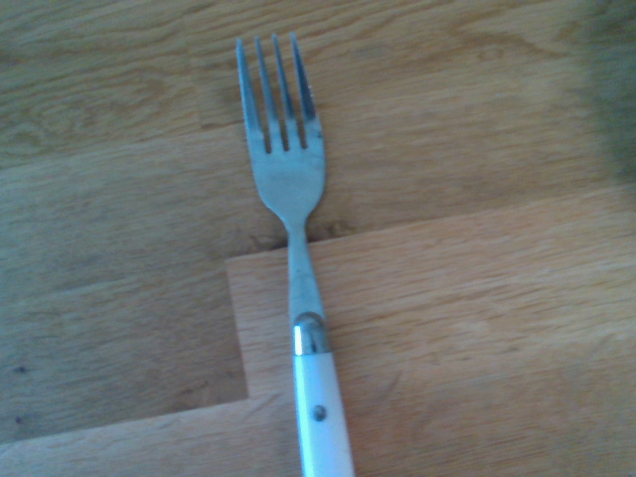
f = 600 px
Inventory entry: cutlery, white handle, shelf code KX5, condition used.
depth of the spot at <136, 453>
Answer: Its depth is about 21.5 cm.
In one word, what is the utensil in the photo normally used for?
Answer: Eating
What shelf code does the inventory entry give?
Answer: KX5
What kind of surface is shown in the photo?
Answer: It is a brown wooden surface made of joined pieces with visible grain.
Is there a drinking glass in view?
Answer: No, there isn't.
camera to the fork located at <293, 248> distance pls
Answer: The camera is 21.7 cm from the fork located at <293, 248>.
